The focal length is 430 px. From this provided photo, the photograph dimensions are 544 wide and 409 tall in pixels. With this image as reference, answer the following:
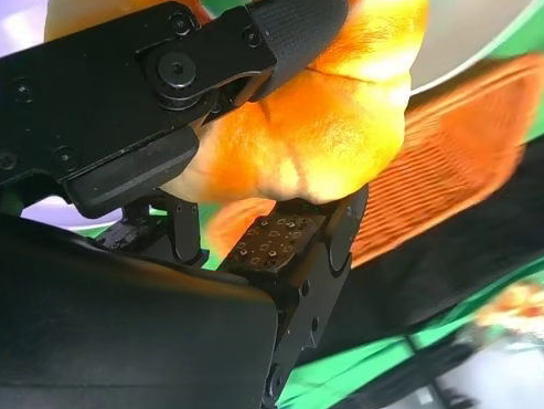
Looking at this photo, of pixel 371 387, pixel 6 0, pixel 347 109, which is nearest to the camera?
pixel 347 109

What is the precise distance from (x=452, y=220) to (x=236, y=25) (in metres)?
0.84

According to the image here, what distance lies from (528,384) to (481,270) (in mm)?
961

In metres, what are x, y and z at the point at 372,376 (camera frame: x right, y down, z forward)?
(0.208, 0.354, 0.879)

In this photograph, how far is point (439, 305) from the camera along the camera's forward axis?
30.39 inches

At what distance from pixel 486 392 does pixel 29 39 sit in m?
1.67

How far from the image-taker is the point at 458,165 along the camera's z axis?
0.43 metres

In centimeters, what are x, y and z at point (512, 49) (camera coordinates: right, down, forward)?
(23.3, -15.1, 40.3)

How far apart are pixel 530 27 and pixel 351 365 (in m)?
0.61

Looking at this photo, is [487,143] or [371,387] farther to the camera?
[371,387]

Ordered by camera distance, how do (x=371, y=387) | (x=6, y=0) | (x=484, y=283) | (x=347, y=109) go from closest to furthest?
(x=347, y=109) → (x=6, y=0) → (x=484, y=283) → (x=371, y=387)

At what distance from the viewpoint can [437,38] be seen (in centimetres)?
26.6

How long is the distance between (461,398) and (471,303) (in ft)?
1.78

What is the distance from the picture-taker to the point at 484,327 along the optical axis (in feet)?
2.77

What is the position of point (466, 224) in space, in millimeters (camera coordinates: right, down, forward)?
(383, 40, 831)

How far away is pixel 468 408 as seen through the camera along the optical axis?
115.6cm

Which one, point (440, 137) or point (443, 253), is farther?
point (443, 253)

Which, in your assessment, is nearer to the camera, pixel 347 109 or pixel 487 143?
pixel 347 109

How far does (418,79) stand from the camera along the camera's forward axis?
267 mm

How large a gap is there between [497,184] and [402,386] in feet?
2.58

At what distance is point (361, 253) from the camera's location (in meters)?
0.43

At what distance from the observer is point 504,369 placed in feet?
4.85

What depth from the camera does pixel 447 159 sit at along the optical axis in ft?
1.41
